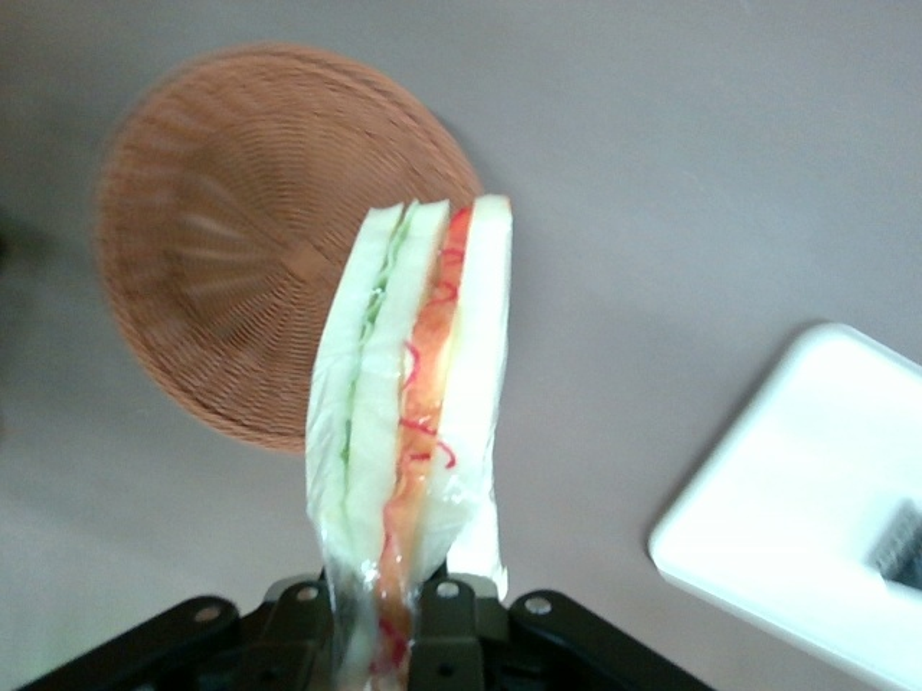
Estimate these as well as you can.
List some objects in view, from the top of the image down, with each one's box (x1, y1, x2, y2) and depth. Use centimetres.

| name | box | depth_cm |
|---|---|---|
| brown wicker basket | [98, 45, 481, 452] | 42.7 |
| white plastic tray | [650, 324, 922, 690] | 50.5 |

